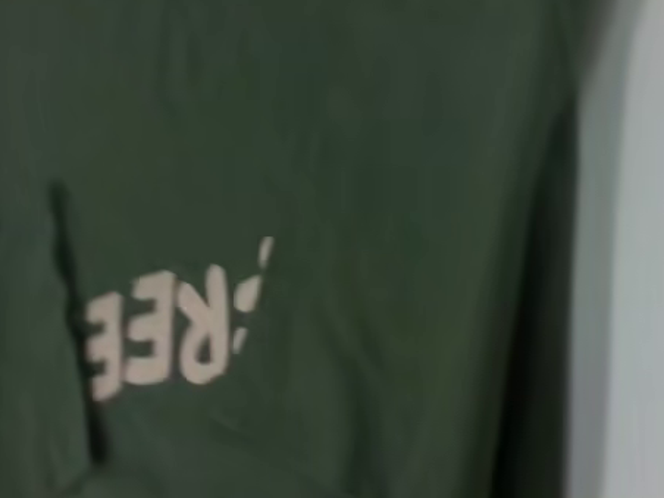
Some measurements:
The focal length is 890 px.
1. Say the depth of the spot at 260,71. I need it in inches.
15.6 inches or so.
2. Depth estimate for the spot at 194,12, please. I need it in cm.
About 44.8 centimeters from the camera.
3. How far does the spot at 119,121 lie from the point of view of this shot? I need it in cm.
About 47.6 centimeters from the camera.
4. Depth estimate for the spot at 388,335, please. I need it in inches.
The spot at 388,335 sits about 12.2 inches away.
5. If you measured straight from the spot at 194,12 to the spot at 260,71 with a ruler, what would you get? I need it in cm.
That's roughly 7.4 centimeters.
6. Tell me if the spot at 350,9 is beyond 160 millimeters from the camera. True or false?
True
